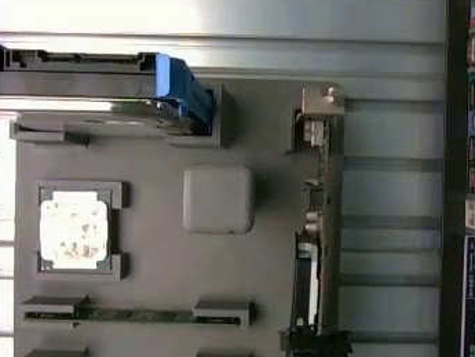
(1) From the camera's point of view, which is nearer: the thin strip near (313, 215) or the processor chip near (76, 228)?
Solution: thin strip
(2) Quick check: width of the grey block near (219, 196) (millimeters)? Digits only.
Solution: 29
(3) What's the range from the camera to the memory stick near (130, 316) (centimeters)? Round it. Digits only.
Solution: 35
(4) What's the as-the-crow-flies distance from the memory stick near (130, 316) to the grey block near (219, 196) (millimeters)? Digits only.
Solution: 164
